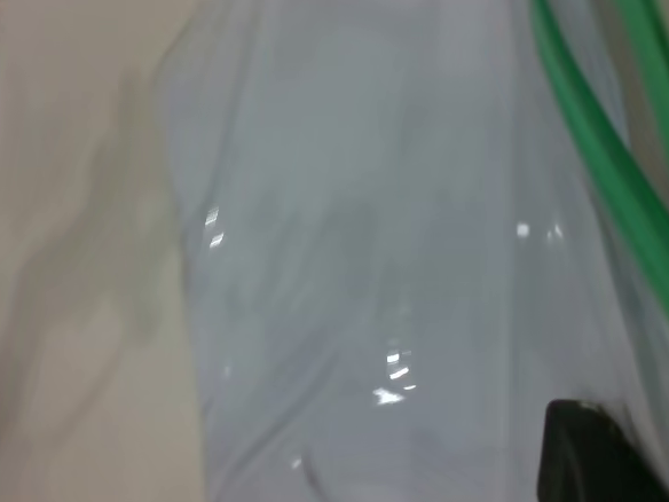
How far off is pixel column 367, row 228 from whoever took this picture in inches? 9.1 inches.
How far off is pixel column 187, row 45 from whoever took this picture in inches? 13.6 inches.
How far off is pixel column 550, row 117 from whoever took this picture in inches? 7.2 inches.
How far off is pixel column 616, row 45 from whoever took this picture in inches? 6.7 inches.
How far off is pixel column 506, row 181 from whoever took this picture in inches? 7.4 inches.
How far off is pixel column 655, row 84 from whoever took this picture in inches? 6.4 inches.
How far is pixel column 506, row 181 located from pixel column 187, row 45 in inches? 8.4 inches.
How far is it from pixel column 126, row 398 over to pixel column 616, row 45 in inches? 10.3 inches.
